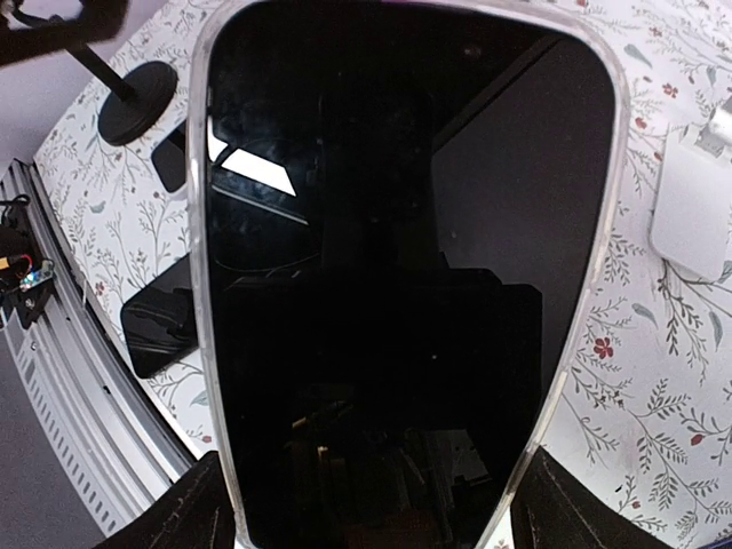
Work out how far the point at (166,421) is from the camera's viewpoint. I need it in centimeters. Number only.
26.5
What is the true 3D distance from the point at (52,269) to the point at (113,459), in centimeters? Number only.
21.3
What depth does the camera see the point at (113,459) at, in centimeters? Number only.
26.1
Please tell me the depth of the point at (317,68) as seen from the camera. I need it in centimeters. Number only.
5.4
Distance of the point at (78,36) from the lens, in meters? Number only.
0.075
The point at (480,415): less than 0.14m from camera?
yep
